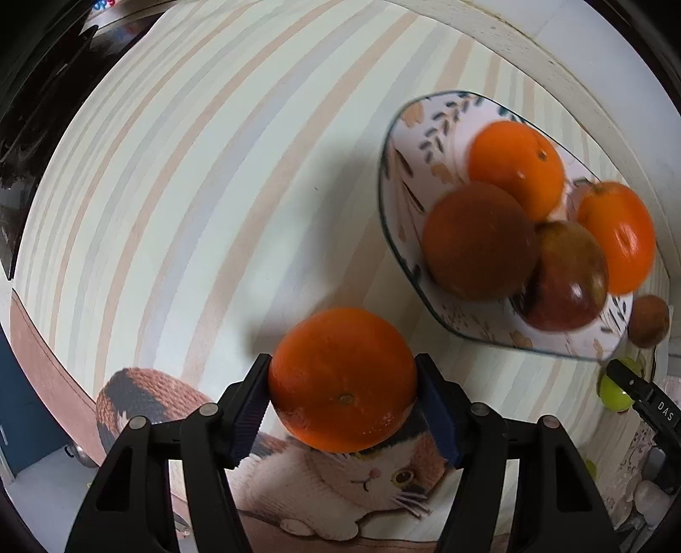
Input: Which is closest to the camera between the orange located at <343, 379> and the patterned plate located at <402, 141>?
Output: The orange.
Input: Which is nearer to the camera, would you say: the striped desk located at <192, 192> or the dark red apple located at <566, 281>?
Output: The dark red apple.
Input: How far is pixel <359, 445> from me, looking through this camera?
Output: ~92 mm.
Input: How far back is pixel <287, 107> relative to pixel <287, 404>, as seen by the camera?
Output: ~49 mm.
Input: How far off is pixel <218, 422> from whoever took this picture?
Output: ~66 mm.
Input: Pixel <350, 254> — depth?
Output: ~140 mm.
